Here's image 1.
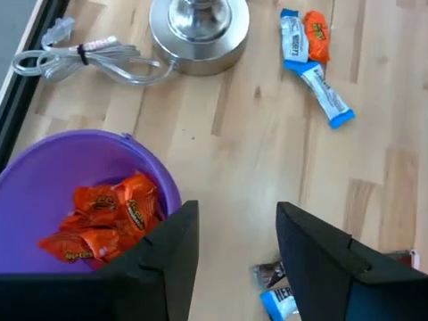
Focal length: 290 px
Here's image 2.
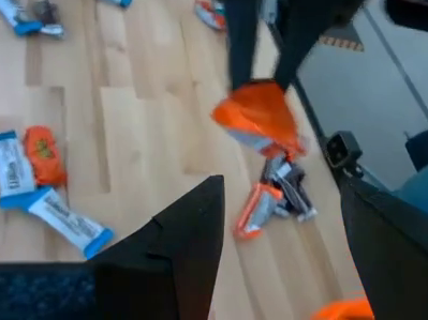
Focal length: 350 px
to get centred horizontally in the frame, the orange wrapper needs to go right.
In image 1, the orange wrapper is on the right.
